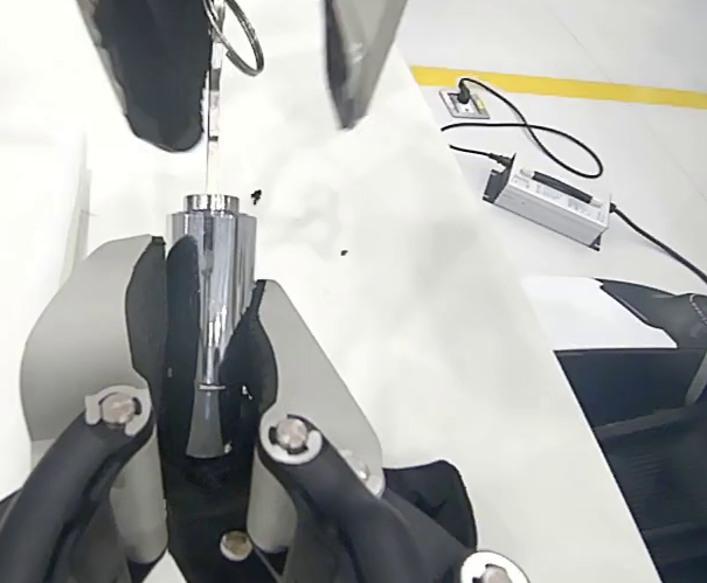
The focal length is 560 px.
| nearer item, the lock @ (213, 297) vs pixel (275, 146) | lock @ (213, 297) |
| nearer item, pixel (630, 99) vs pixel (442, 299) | pixel (442, 299) |
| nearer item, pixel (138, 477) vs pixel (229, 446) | pixel (138, 477) |
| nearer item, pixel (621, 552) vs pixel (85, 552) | pixel (85, 552) |
